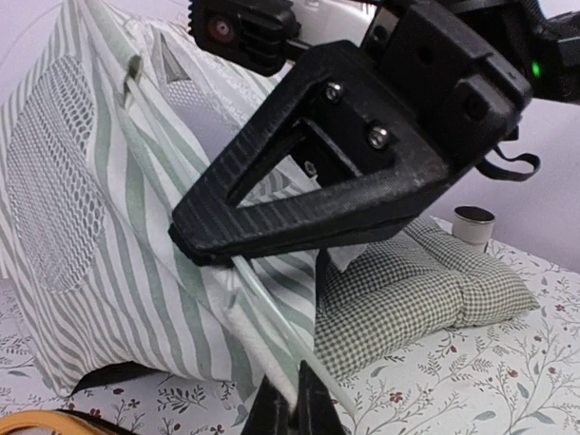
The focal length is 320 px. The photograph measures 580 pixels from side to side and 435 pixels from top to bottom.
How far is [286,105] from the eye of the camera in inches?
3.65

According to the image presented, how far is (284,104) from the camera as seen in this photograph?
3.66 inches

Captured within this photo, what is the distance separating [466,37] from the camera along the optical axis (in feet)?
0.25

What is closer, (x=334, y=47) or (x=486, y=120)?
(x=486, y=120)

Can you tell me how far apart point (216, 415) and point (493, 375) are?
28.9 centimetres

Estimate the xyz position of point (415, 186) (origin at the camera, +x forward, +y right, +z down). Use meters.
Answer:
(0.082, 0.033, -0.008)

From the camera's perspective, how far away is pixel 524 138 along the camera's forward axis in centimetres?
49.0

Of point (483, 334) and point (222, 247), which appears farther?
point (483, 334)

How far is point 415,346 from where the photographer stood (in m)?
0.34

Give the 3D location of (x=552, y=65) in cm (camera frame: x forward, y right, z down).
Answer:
(11.5, 13.5, -7.8)

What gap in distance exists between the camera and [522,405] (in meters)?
0.23

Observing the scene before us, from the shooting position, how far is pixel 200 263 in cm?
8.3

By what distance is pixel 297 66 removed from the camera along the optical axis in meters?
0.10

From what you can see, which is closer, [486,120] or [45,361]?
[486,120]

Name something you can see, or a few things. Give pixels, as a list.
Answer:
- thin white pole [296,340]

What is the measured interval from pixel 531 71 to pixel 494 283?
0.29 meters

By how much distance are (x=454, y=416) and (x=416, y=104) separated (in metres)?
0.29

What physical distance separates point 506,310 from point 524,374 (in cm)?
8.5
